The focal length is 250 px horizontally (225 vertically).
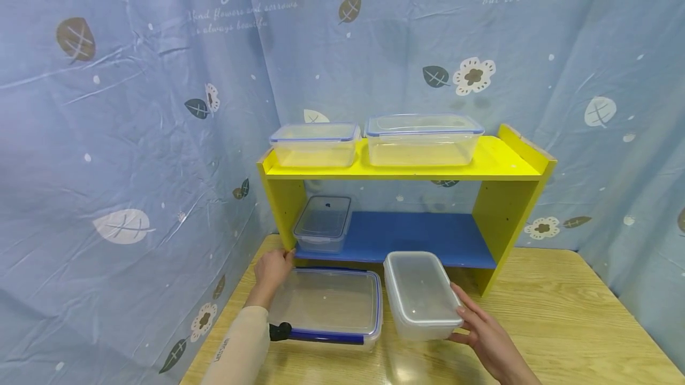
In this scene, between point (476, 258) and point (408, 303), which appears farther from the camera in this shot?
point (476, 258)

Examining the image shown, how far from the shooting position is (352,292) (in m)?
0.598

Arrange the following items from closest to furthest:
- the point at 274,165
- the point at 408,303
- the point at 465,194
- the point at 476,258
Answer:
1. the point at 408,303
2. the point at 274,165
3. the point at 476,258
4. the point at 465,194

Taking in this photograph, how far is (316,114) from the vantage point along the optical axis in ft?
1.999

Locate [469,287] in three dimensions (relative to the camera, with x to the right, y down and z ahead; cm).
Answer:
(34.7, 28.4, 67.5)

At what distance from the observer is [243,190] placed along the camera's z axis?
2.390ft

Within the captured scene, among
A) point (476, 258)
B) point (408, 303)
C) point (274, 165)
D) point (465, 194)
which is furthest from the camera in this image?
point (465, 194)

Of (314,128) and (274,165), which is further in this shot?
(314,128)

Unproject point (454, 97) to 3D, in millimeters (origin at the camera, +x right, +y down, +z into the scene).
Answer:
(249, -234, 549)

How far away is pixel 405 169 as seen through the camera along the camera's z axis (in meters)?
0.458

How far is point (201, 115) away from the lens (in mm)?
505

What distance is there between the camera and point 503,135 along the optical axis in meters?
0.547

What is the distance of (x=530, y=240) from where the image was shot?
767 mm

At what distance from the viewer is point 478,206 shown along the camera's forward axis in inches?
26.57

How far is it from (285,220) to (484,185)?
0.505 meters

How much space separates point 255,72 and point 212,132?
189 millimetres

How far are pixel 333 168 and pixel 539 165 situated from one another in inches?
14.03

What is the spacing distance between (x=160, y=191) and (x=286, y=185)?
10.05 inches

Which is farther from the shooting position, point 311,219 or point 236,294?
point 236,294

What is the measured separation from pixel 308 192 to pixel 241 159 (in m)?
0.219

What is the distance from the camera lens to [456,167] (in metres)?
0.446

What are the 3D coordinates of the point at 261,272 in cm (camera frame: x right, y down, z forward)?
(-17.9, 19.9, 55.8)

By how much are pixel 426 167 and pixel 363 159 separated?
0.414 ft
